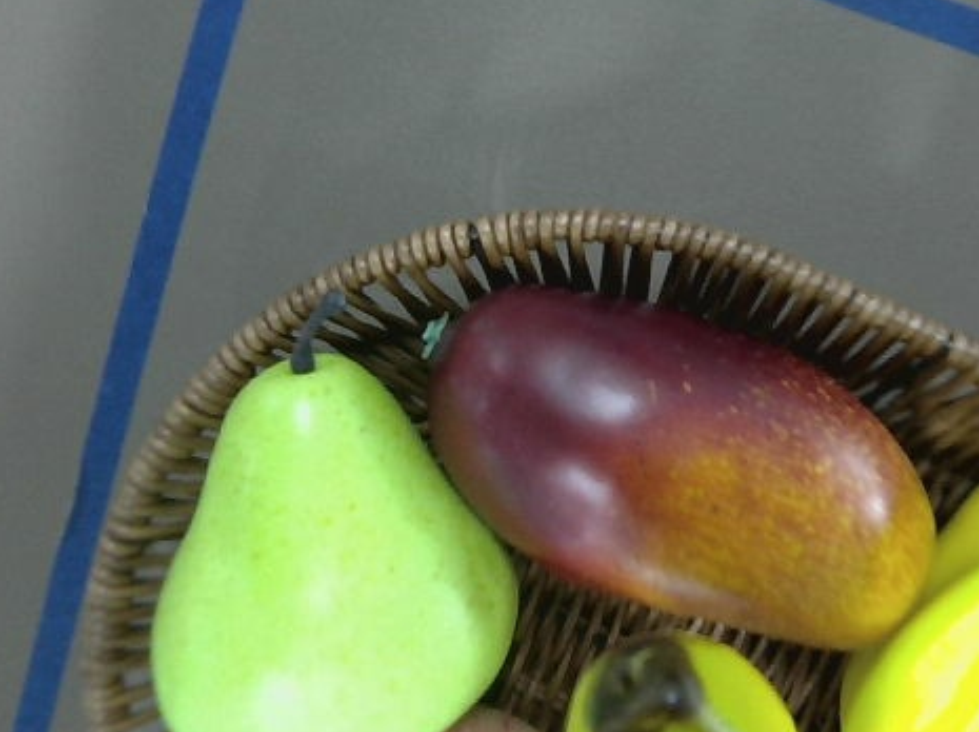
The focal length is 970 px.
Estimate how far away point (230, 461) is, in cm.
19.8
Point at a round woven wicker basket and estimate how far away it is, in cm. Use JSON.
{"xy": [971, 413], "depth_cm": 22.4}
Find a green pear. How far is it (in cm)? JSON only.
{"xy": [340, 602], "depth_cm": 19.2}
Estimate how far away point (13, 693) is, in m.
0.277
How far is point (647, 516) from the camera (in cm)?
19.4
